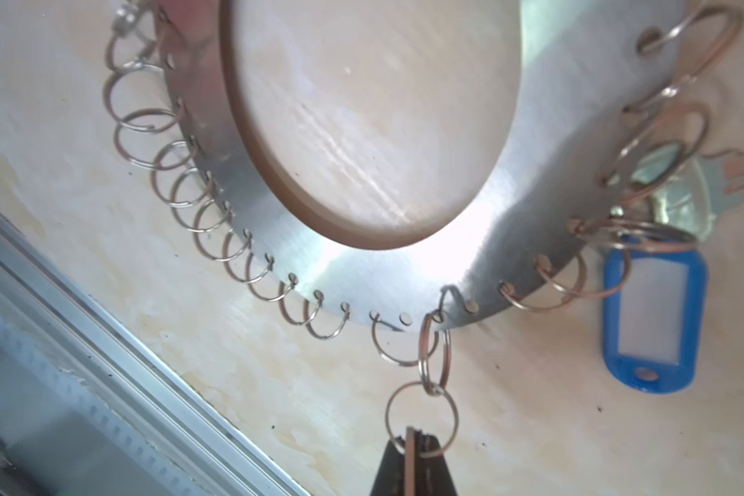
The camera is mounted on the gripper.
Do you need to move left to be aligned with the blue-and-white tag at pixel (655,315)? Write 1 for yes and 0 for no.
0
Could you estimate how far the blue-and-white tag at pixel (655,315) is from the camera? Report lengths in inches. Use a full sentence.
The z-distance from the camera to the blue-and-white tag at pixel (655,315) is 3.7 inches.
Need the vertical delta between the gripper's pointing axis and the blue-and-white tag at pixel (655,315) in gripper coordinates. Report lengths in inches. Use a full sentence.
On the wrist cam picture, the blue-and-white tag at pixel (655,315) is away from where the fingers aim, vertically, by 1.3 inches up.
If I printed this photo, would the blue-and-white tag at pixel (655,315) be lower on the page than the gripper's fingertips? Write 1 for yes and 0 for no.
0.
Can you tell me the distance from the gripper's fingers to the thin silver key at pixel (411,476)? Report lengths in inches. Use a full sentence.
The separation between the fingertips and the thin silver key at pixel (411,476) measures 0.8 inches.
